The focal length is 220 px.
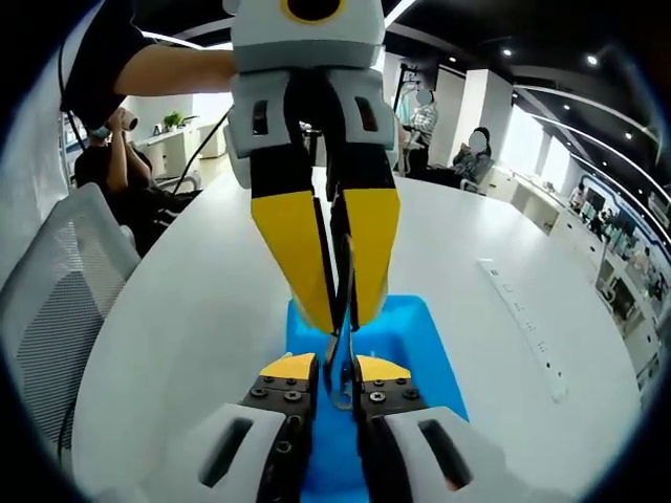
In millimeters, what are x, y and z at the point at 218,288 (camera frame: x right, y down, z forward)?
(-140, 38, 235)

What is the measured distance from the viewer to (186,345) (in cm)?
16.9

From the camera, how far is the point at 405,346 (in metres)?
0.20

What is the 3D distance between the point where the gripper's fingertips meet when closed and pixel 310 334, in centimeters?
8.0

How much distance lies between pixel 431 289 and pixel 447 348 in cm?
9.2

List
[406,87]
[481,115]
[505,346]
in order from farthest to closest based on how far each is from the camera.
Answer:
[481,115]
[406,87]
[505,346]

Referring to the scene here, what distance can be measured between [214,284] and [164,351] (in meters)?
0.11

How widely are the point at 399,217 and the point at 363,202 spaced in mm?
396

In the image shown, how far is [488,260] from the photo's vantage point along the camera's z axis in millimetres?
359

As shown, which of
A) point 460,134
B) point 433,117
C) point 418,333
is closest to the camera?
point 418,333

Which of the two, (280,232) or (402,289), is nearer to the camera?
(280,232)

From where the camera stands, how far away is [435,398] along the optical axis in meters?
0.14

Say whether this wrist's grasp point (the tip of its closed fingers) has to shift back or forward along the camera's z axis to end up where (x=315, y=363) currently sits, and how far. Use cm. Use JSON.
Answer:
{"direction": "back", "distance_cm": 2.9}

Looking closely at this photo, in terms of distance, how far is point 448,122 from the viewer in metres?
3.20

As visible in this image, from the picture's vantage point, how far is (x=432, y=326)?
0.17 meters

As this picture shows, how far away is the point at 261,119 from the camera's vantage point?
3.07 inches

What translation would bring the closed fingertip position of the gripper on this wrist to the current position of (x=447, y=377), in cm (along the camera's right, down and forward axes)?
(8.0, 3.1, 1.0)

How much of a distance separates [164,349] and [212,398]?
76 millimetres

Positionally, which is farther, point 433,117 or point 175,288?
point 433,117

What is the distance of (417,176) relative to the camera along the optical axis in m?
2.07

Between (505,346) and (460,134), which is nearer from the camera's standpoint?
(505,346)

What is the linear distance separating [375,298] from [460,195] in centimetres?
77.6

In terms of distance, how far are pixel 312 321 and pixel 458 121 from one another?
4632 millimetres

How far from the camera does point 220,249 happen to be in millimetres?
291

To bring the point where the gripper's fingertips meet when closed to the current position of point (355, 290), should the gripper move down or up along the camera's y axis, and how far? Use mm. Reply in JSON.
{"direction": "up", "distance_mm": 51}

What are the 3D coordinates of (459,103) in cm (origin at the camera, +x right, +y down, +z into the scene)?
(232.8, -289.8, 294.9)

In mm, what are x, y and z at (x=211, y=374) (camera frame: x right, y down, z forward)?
(-112, 106, 154)
